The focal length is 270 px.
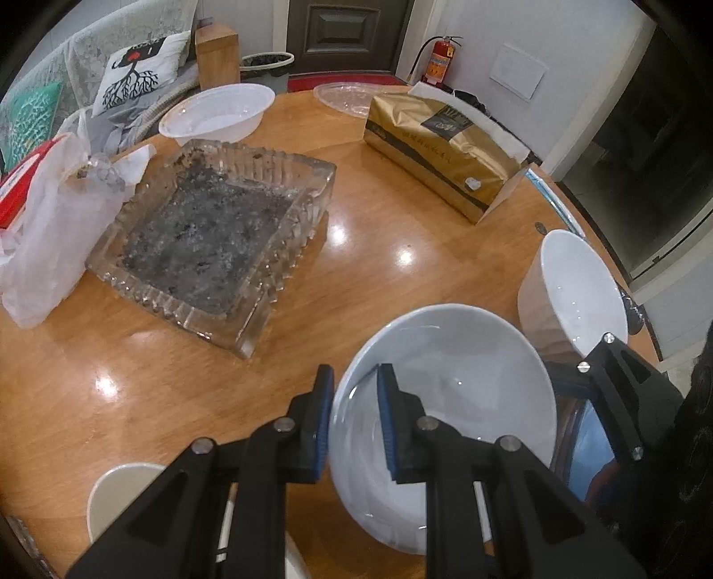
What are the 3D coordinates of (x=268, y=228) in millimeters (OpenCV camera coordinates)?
(-66, -55, 195)

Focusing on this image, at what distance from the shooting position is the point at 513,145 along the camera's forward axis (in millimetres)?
182

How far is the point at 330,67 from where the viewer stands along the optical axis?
134.3cm

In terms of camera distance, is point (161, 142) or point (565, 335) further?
point (161, 142)

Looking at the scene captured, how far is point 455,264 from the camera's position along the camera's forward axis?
21.7 cm

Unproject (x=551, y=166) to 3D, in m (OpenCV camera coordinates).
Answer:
(1.094, -0.757, 1.095)

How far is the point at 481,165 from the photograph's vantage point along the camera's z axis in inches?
7.49

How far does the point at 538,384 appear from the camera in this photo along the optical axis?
4.68 inches

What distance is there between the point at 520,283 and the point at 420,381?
0.497 ft

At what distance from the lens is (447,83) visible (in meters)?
1.389

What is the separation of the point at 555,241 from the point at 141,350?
0.328m

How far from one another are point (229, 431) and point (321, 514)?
76 mm

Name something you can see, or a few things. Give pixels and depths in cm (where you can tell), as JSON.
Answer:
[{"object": "wide white bowl", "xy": [450, 383], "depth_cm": 15.1}, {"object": "cream bowl", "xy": [120, 495]}, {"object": "smaller white bowl", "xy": [575, 290], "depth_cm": 19.5}, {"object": "white plastic bowl", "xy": [219, 114], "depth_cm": 26.9}, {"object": "white plastic bag", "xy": [49, 223]}, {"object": "blue plate", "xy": [588, 450]}]

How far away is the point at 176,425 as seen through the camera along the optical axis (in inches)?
5.29

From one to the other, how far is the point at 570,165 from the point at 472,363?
1782 millimetres

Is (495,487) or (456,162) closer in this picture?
(495,487)

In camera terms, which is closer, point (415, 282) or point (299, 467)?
point (299, 467)

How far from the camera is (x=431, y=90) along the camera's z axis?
20.1cm
